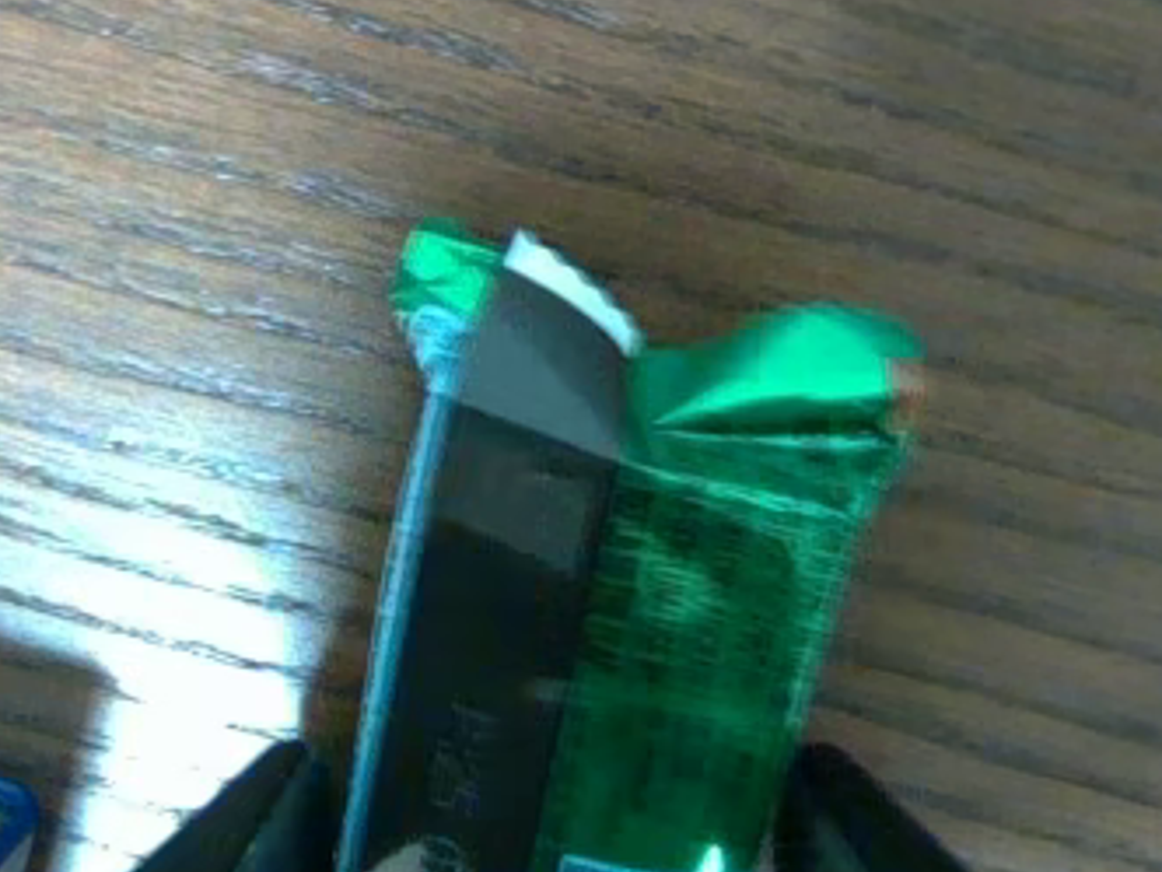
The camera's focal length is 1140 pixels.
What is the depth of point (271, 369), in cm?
9.5
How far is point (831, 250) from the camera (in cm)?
9.3
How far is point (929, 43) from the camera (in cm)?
9.0
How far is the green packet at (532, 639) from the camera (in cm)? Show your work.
Real size ≈ 2.9 cm
Edges: (377, 623), (816, 671)
Size in pixels = sqrt((816 - 377)^2 + (671 - 623)^2) = 442 px
Distance = focal length * real size / size in pixels = 1140 * 2.9 / 442 = 7.5 cm
